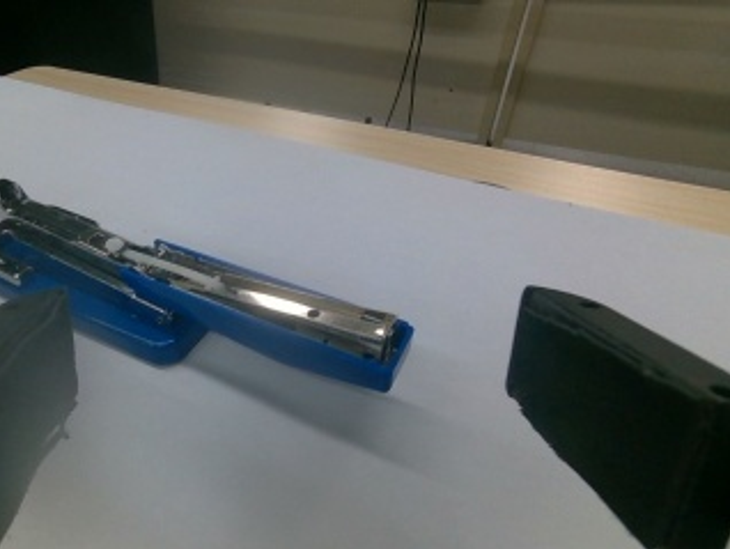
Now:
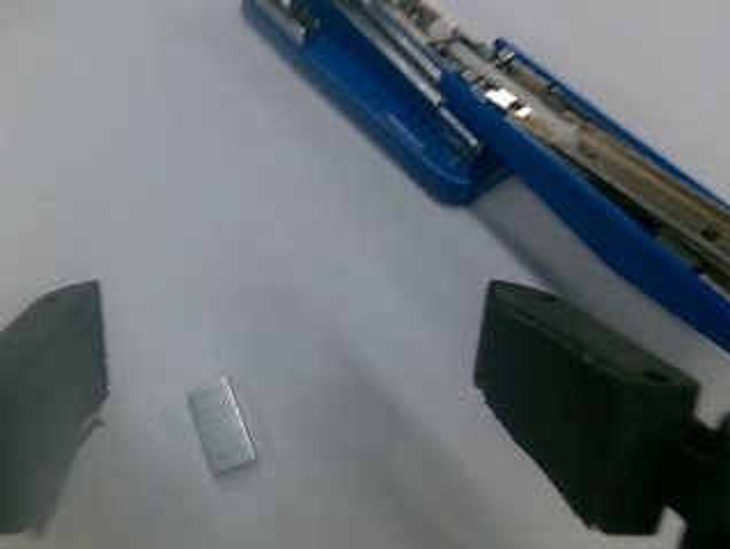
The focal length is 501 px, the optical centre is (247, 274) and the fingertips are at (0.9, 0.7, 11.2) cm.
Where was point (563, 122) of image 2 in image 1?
[209, 277]
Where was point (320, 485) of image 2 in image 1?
out of view
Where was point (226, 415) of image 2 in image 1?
out of view
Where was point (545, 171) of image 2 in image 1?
[209, 311]
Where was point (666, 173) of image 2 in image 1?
[277, 286]
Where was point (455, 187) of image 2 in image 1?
[165, 349]
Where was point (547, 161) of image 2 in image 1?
[206, 304]
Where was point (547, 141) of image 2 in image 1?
[201, 290]
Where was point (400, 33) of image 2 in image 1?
[87, 255]
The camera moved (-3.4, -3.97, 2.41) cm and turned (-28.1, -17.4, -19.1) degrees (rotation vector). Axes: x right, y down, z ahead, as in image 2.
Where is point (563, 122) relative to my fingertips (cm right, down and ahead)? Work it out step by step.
Same point in image 1: (209, 277)
Lens distortion: small
With the camera's turn undone = (209, 277) rotated by (28.1, 17.4, 19.1) degrees = (417, 23)
Parallax in x = 417 - 563 = -146 px
Pixels from centre = 417 - 247 = 170 px
Depth = (focal length * move right - pixels from centre * move ahead) / parallax = (501 * (-3.4) - 170 * 2.41) / (-146) = (-1703.4 - 409.7) / (-146) = -2113.1 / (-146) = 14.5 cm
Right of the camera ~ 9.3 cm
Down from the camera ~ -4.4 cm
Offset = (right, down, depth) - fingertips = (9.3, -4.4, 14.5) - (0.9, 0.7, 11.2) = (8.4, -5.1, 3.3) cm
Between the fingers? no
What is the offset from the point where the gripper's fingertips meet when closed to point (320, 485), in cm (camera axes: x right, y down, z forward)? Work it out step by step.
Same point in image 1: out of view, so can't triangulate
Depth ~ 13.9 cm
Right of the camera = (x - centre x) * depth / focal length = (320 - 247) * 13.9 / 501 = 2.0 cm
Down from the camera = (y - centre y) * depth / focal length = (485 - 274) * 13.9 / 501 = 5.9 cm
Offset = (right, down, depth) - fingertips = (2.0, 5.9, 13.9) - (0.9, 0.7, 11.2) = (1.1, 5.2, 2.7) cm
Between the fingers? no
